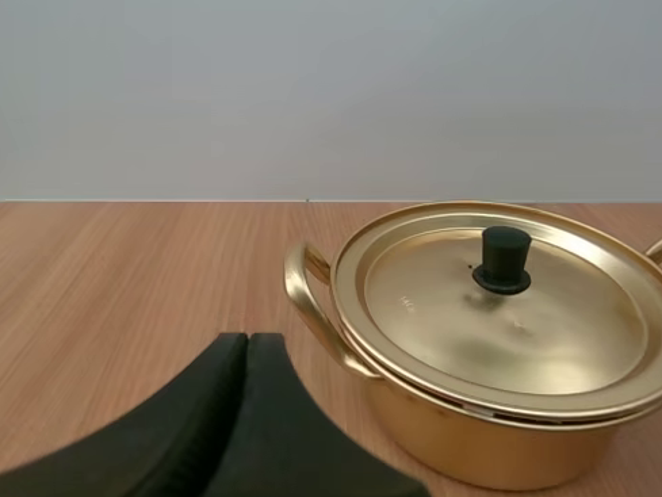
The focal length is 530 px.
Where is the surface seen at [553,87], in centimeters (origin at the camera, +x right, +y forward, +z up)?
(18.8, 44.7, 13.7)

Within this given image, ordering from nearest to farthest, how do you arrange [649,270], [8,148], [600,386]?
[600,386]
[649,270]
[8,148]

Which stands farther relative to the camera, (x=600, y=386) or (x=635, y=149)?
(x=635, y=149)

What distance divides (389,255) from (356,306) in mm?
55

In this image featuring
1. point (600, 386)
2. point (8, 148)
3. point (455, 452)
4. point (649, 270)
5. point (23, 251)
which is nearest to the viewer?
point (600, 386)

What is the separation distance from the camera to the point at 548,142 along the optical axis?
1.557ft

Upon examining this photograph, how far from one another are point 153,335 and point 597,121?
406mm

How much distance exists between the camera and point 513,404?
8.07 inches

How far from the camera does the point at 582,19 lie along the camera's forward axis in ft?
1.372

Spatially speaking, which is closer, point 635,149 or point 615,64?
point 615,64

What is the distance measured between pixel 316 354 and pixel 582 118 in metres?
0.320

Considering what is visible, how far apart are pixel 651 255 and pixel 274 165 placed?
309 millimetres

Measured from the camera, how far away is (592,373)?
0.220 meters

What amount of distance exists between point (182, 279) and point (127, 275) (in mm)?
43

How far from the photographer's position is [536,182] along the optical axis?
0.494 m

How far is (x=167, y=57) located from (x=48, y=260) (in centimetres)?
19.3

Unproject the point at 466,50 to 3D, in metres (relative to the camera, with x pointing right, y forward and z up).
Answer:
(0.111, 0.431, 0.163)

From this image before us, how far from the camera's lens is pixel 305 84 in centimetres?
44.3

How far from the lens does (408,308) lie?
256mm

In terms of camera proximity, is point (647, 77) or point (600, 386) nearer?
point (600, 386)

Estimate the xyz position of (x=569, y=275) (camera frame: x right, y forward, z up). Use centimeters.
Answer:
(12.1, 27.5, -1.4)

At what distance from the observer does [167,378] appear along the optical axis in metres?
0.308

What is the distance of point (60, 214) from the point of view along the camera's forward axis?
476mm
